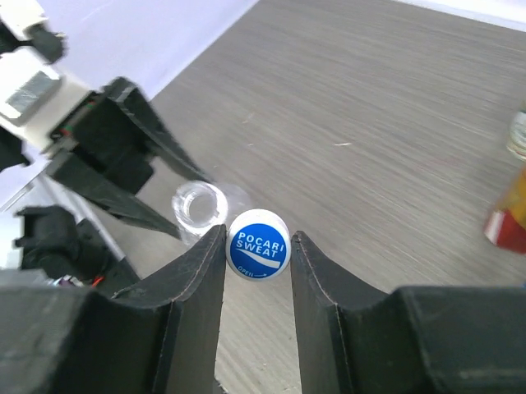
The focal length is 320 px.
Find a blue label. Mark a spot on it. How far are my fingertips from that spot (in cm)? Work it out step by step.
Where the fingertips would meet: at (258, 235), depth ≈ 14.9 cm
Blue label: at (258, 248), depth ≈ 13.8 cm
Ahead = object depth - fingertip depth = 13.8 - 14.9 = -1.1 cm
Right of the fingertips ≈ 0.0 cm
Down from the fingertips ≈ 0.4 cm
Total distance = √(ahead² + right² + down²) = √((-1.1)² + 0.0² + 0.4²) = 1.2 cm
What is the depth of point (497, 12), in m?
0.54
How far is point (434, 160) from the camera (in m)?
0.45
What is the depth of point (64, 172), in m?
0.22
